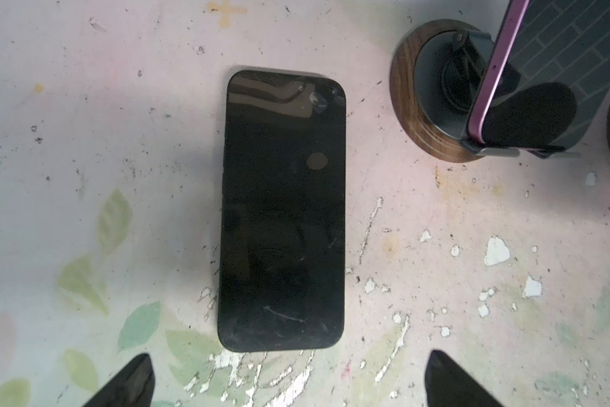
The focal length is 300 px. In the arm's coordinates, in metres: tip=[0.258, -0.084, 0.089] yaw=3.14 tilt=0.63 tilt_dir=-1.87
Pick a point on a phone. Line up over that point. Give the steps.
Phone: pixel (282, 227)
Going straight down, the gripper lands at: (255, 308)
Error right in the image ≈ 0.015 m
Error up in the image ≈ 0.041 m
Image right, in the arm's axes = (cos(yaw), sin(yaw)) = (cos(3.14), sin(3.14)) = (-1.000, 0.002)
Image up, in the arm's axes = (-sin(yaw), cos(yaw)) = (-0.002, -1.000)
Move = error right × image right + error up × image up = 0.015 × (-1.000, 0.002) + 0.041 × (-0.002, -1.000) = (-0.015, -0.041) m
Target = tip + move = (0.258, -0.084) + (-0.015, -0.041) = (0.243, -0.125) m
Length of the move = √((-0.015)² + (-0.041)²) = 0.044 m
Lined up before the move (within 0.02 m)? 0.044 ≥ 0.02, so no
